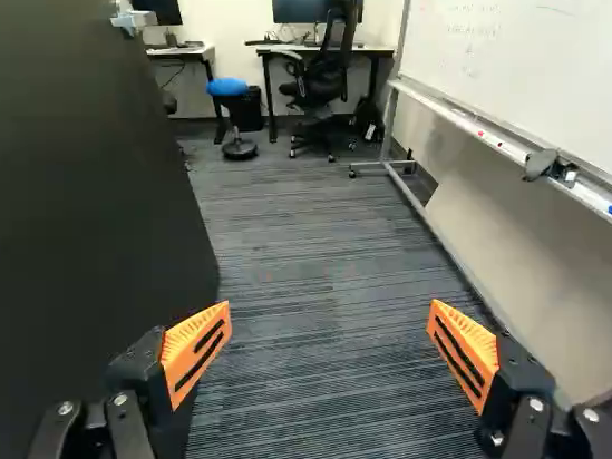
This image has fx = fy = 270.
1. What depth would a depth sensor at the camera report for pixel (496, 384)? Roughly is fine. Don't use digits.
One hundred two millimetres
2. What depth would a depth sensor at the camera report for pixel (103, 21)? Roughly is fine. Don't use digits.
Five hundred sixty-six millimetres
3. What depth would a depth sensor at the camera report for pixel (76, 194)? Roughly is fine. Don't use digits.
Four hundred forty-seven millimetres
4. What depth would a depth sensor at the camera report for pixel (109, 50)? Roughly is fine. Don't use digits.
Five hundred eighty millimetres
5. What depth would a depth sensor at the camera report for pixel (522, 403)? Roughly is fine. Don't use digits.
Ninety-two millimetres
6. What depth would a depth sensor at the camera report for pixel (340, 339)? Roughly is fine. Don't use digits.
One thousand forty-seven millimetres
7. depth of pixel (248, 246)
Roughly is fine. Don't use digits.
One thousand five hundred twenty-three millimetres
